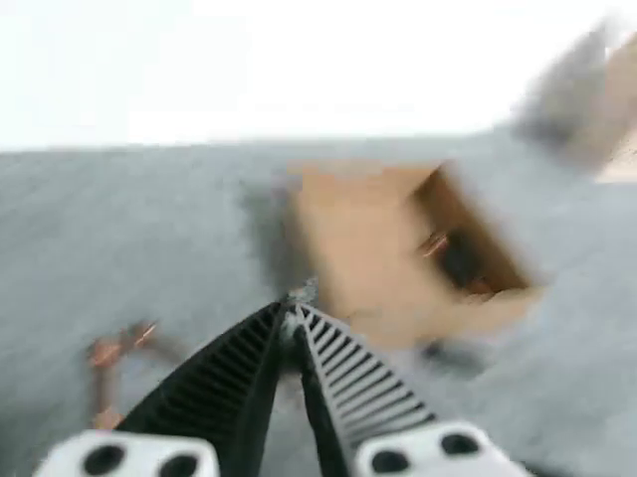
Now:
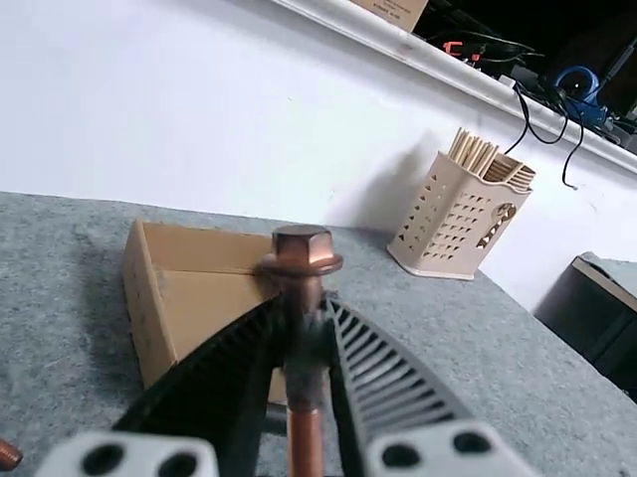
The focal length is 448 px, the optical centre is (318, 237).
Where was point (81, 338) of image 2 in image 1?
[255, 283]
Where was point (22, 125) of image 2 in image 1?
[177, 77]
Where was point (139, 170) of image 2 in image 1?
[286, 101]
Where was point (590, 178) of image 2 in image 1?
out of view
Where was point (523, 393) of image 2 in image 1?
out of view
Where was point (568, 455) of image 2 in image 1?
out of view
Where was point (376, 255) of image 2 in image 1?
[550, 160]
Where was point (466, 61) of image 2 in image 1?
out of view
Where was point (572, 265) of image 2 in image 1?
out of view
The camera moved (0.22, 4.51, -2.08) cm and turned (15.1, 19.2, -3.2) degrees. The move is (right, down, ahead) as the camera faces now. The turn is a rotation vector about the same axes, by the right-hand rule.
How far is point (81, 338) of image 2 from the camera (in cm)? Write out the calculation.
Same point in image 1: (255, 283)
Lens distortion: small
Corrected for the turn = (255, 283) rotated by (-15.1, -19.2, 3.2) degrees = (69, 414)
Shift in y = 414 − 338 = 76 px
Pixels from centre = 414 − 237 = 177 px
Depth = (focal length × move down − pixels from centre × move ahead) ÷ shift = (448 × 4.51 − 177 × (-2.08)) ÷ 76 = (2020.48 − (-368.16)) ÷ 76 = 2388.64 ÷ 76 = 31.4 cm
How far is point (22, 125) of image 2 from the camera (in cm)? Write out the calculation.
Same point in image 1: (177, 77)
Lens distortion: small
Corrected for the turn = (177, 77) rotated by (-15.1, -19.2, 3.2) degrees = (9, 173)
Shift in y = 173 − 125 = 48 px
Pixels from centre = 173 − 237 = -64 px
Depth = (focal length × move down − pixels from centre × move ahead) ÷ shift = (448 × 4.51 − (-64) × (-2.08)) ÷ 48 = (2020.48 − 133.12) ÷ 48 = 1887.36 ÷ 48 = 39.3 cm
